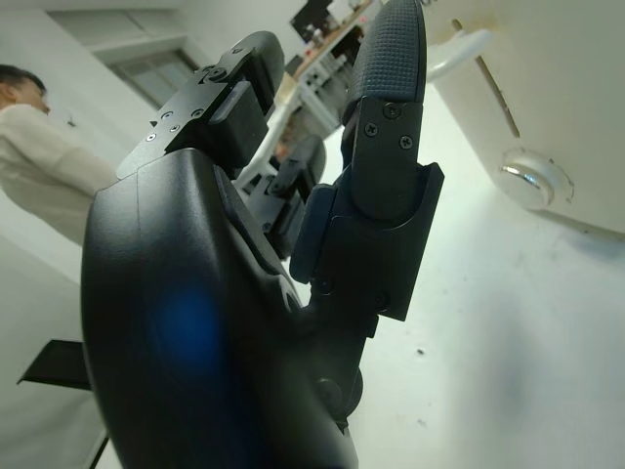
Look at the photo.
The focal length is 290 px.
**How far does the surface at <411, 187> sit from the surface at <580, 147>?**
approx 9.5 cm

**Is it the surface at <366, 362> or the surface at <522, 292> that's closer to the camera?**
That would be the surface at <522, 292>.

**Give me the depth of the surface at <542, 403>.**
About 12.6 cm from the camera.

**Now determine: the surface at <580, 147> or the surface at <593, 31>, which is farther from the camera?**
The surface at <580, 147> is farther.

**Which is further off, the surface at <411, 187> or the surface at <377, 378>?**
That would be the surface at <377, 378>.

